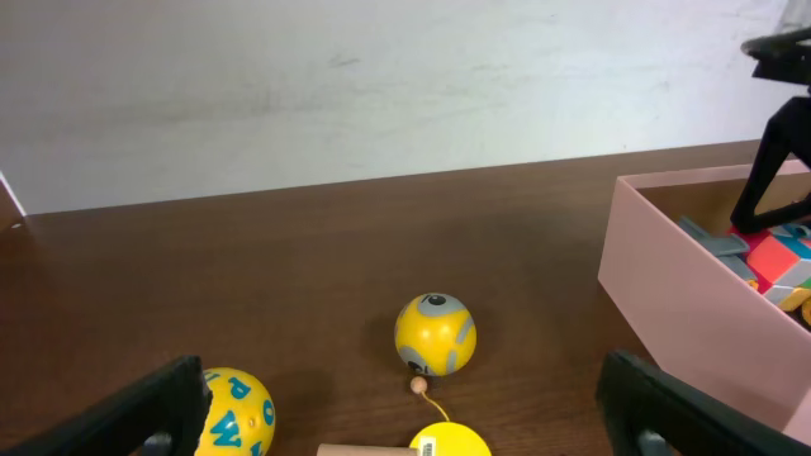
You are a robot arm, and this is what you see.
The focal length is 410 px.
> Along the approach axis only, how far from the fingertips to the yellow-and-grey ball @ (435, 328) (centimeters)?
roughly 14.1 centimeters
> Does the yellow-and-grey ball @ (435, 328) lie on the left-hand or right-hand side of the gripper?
right
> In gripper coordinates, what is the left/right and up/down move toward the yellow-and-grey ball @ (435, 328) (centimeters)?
right: 1.8 centimeters / down: 10.4 centimeters
